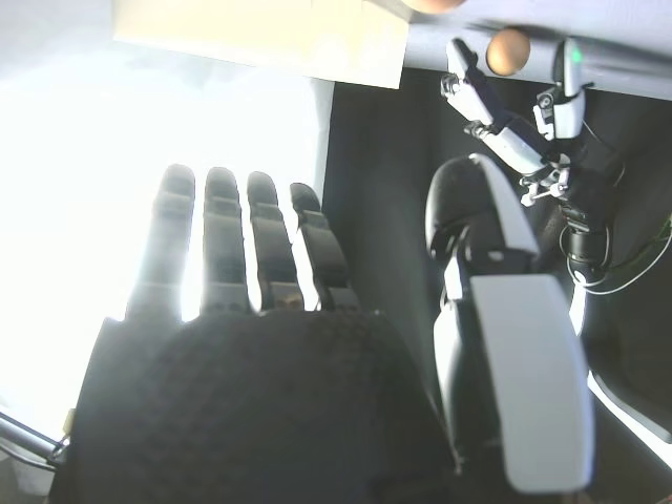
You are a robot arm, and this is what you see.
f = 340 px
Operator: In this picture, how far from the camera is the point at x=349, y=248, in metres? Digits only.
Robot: 1.001
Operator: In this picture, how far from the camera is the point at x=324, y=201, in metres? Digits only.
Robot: 0.990
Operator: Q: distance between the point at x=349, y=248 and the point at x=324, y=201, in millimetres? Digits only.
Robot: 156
